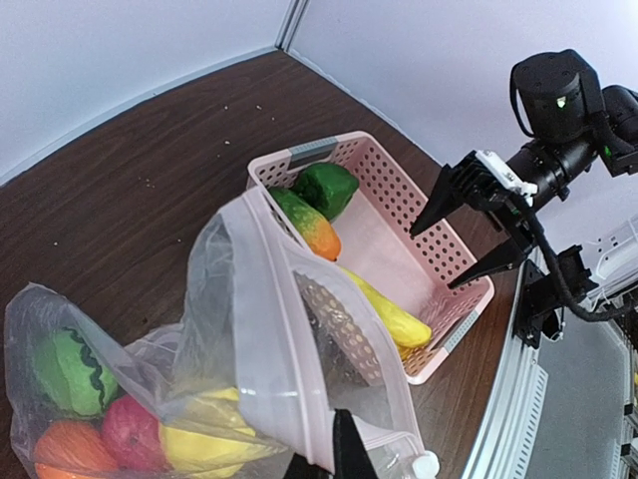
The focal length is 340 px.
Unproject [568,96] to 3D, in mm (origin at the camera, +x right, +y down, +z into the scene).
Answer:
(180, -115, 188)

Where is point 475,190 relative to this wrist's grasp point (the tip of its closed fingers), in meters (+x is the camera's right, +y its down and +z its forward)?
(0.098, -0.093, 0.115)

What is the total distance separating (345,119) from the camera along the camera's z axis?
0.612 metres

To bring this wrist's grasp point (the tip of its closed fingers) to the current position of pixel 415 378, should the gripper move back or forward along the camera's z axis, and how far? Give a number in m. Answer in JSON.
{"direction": "forward", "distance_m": 0.205}

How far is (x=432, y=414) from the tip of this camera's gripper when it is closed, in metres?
0.349

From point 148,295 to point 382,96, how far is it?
614 mm

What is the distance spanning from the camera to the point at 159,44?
41.8 cm

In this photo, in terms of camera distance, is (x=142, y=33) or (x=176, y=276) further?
(x=142, y=33)

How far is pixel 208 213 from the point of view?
401 mm

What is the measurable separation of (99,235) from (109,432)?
0.736 ft

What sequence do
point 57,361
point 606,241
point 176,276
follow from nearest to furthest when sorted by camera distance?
point 57,361 < point 176,276 < point 606,241

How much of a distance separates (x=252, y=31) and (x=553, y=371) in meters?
0.897

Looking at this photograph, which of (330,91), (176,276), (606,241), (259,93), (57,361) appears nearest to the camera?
(57,361)

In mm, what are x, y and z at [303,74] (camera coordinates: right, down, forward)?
(-51, -372, 645)

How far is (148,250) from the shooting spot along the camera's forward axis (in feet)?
1.127

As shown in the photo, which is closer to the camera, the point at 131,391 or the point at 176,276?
the point at 131,391

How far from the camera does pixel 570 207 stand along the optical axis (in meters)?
0.613

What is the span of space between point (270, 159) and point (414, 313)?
272mm

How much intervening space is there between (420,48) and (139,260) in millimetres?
621

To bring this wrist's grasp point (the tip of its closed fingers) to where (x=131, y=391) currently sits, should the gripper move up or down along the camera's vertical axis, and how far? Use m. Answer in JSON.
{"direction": "down", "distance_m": 0.061}

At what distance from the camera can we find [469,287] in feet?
1.424

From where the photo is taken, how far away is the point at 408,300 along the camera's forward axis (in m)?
0.447

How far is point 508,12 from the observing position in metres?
0.442

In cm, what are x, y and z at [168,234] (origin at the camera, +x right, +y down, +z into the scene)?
(-18.6, -1.9, 36.4)

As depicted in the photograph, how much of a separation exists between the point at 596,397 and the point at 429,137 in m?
0.692

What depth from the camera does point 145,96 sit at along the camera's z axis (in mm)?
454

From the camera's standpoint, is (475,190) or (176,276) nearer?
(475,190)
